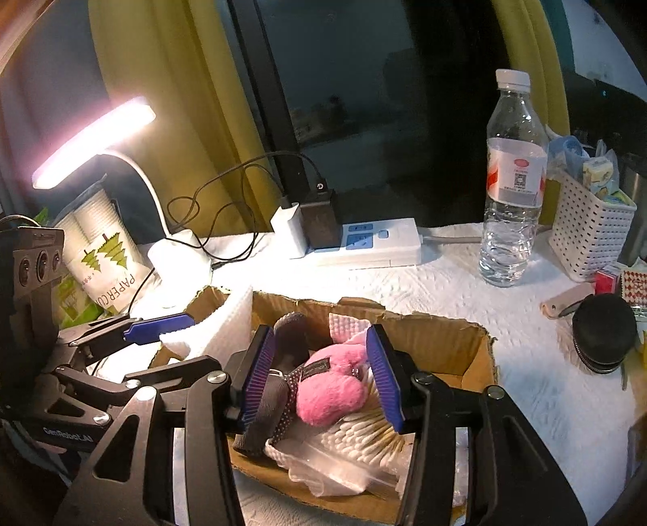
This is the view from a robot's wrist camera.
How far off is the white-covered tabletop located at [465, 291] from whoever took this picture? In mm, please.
It's roughly 238 mm from the lens.
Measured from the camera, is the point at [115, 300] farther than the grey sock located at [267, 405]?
Yes
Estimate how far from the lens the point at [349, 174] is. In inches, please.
It's about 27.8 in away.
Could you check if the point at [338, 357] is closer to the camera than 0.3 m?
Yes
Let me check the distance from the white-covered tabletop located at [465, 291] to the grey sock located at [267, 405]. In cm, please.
Roughly 22.5 cm.
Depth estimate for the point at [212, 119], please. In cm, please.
About 41.3 cm.
